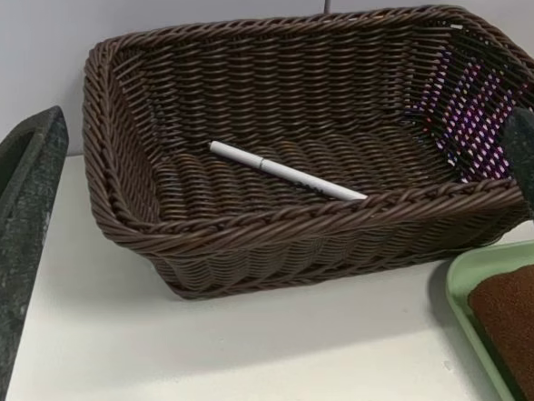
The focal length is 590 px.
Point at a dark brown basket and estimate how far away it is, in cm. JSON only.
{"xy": [369, 97], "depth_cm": 48.2}
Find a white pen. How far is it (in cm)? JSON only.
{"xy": [220, 147], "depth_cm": 46.1}
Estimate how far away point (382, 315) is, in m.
0.364
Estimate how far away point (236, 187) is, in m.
0.437
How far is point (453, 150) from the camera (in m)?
0.461
